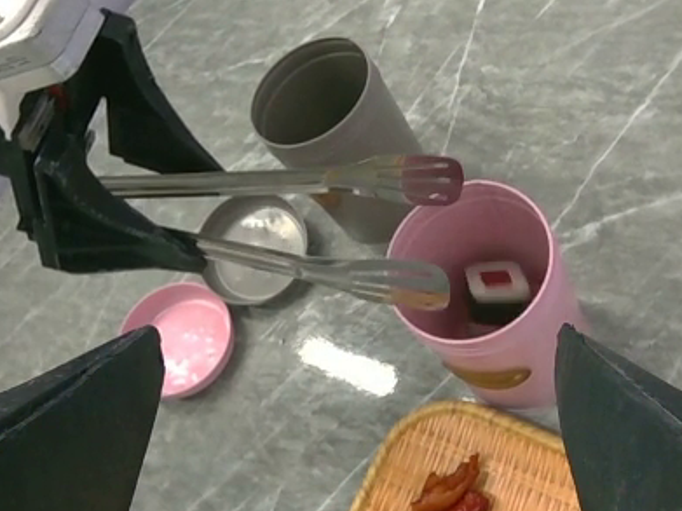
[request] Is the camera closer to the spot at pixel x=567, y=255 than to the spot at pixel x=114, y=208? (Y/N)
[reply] N.
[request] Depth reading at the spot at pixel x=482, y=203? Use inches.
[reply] Looks like 17.4 inches.
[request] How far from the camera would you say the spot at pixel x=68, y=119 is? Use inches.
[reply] That's 13.8 inches.
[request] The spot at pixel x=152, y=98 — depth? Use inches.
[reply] 15.4 inches or so.
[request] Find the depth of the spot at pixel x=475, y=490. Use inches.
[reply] Its depth is about 19.0 inches.
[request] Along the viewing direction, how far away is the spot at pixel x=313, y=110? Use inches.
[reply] Maybe 23.1 inches.
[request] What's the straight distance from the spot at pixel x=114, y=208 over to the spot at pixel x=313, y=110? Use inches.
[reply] approx 10.5 inches
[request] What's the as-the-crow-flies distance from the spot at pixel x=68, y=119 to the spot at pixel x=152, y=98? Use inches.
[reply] About 2.1 inches, straight-line.
